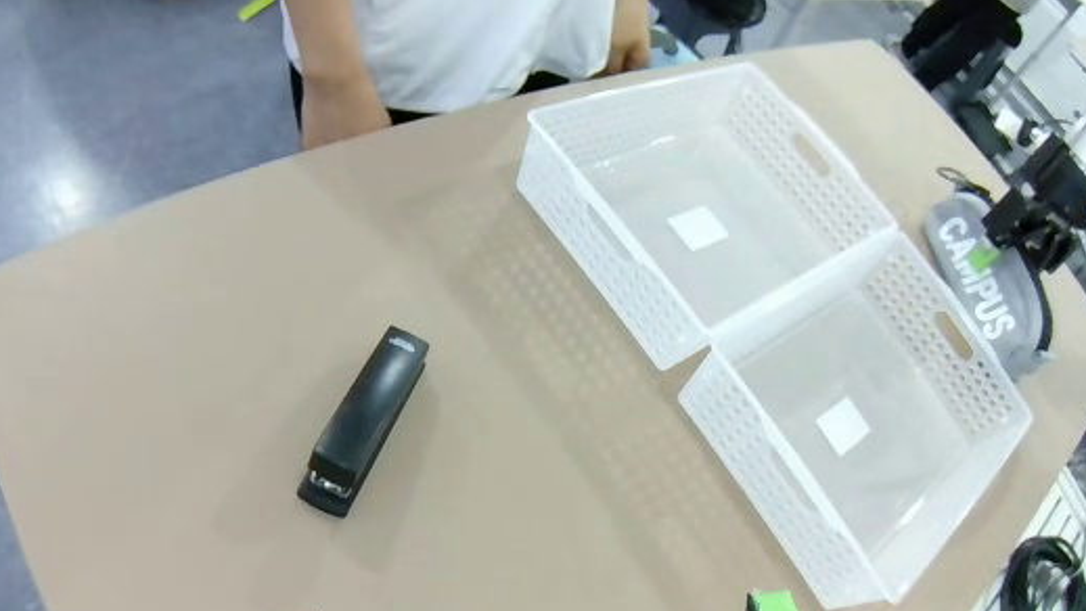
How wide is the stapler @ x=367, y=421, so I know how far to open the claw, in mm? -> 33 millimeters
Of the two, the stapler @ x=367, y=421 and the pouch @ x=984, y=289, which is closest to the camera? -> the stapler
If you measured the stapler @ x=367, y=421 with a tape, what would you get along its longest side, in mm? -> 120 millimeters
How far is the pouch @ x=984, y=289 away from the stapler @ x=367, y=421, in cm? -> 66.6 centimeters
